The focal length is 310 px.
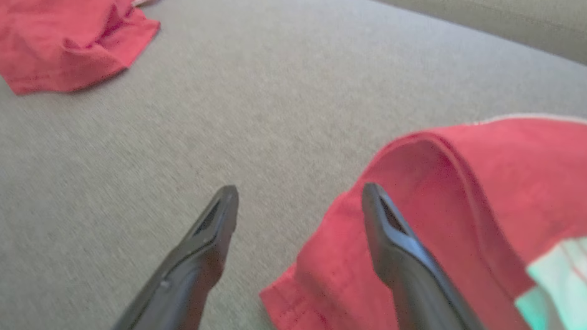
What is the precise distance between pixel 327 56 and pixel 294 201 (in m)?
0.141

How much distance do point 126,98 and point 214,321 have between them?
0.605 ft

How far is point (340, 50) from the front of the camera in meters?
0.256

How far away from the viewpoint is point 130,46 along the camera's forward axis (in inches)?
11.17

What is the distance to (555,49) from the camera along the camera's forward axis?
37.2 cm

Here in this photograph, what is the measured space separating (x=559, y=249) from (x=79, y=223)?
212 mm

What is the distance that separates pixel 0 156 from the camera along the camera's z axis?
0.718 ft

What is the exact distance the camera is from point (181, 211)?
16.6cm

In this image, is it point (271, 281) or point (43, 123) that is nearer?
point (271, 281)

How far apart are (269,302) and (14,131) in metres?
0.249

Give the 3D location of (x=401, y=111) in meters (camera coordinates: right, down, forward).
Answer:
(0.070, -0.035, 0.199)

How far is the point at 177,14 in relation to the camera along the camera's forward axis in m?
0.334

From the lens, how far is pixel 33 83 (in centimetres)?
25.7

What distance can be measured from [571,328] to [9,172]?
0.977ft

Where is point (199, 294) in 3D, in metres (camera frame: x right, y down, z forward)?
(-0.023, 0.032, 0.074)

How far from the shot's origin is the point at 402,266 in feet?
0.243

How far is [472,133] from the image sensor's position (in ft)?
0.333

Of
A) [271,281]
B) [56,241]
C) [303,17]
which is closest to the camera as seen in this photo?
[271,281]

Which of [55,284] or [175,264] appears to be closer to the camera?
[175,264]

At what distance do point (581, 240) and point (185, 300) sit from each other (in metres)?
0.100

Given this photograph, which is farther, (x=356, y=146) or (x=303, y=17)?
(x=303, y=17)

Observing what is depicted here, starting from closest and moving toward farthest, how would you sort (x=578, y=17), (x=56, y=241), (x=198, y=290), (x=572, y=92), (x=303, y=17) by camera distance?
(x=198, y=290) < (x=56, y=241) < (x=572, y=92) < (x=303, y=17) < (x=578, y=17)

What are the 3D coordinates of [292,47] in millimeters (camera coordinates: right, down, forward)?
(0, -101, 265)
